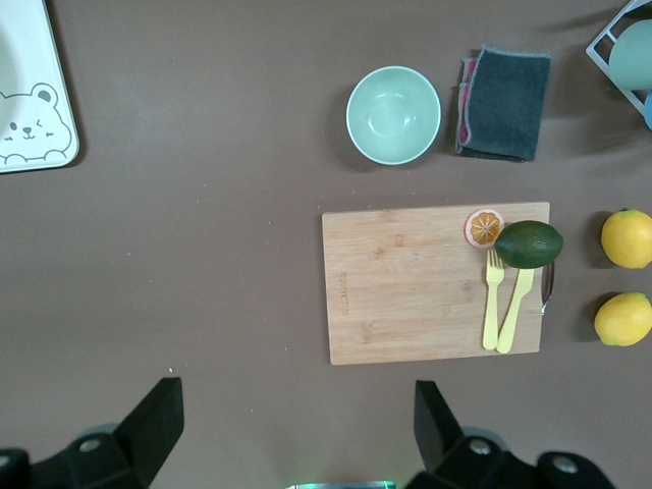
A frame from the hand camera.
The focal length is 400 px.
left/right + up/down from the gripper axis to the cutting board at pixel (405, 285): 0.130 metres right / 0.048 metres down
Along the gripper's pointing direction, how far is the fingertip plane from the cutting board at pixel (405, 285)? 0.421 metres
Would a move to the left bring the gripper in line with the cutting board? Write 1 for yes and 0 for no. 0
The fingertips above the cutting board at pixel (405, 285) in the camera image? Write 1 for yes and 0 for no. 0
